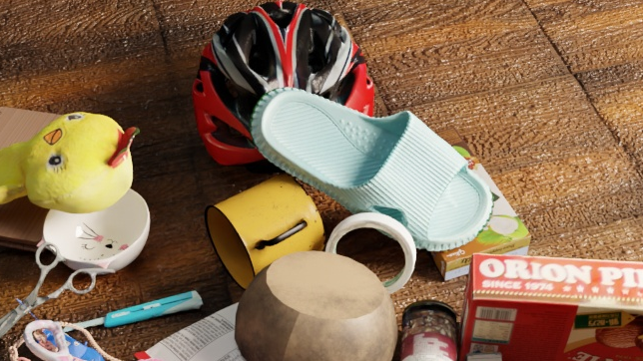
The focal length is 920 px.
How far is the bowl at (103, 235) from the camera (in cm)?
101.0
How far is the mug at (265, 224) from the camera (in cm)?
96.5
